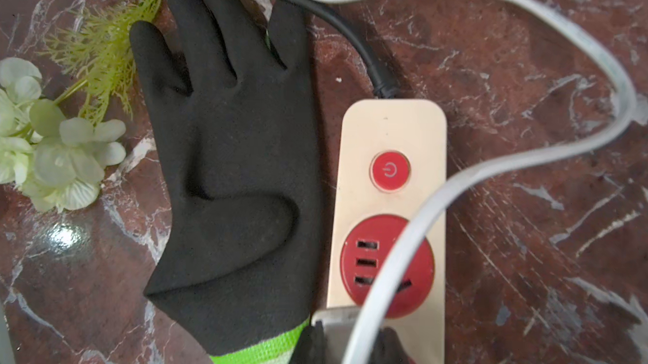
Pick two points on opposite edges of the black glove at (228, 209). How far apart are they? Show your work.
Physical size ≈ 8.2 cm
Edge pixels: (171, 212), (324, 204)
Size in the image = sqrt((324 - 171)^2 + (212 - 204)^2) = 153 px
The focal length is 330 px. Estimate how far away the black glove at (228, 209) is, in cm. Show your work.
Distance from the camera = focal length * physical size / size in the image = 330 * 8.2 / 153 = 17.7 cm
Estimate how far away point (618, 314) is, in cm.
13.4
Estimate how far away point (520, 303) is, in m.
0.142
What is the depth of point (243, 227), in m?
0.153
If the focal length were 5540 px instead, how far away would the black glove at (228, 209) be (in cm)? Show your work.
Distance from the camera = focal length * physical size / size in the image = 5540 * 8.2 / 153 = 296.9 cm
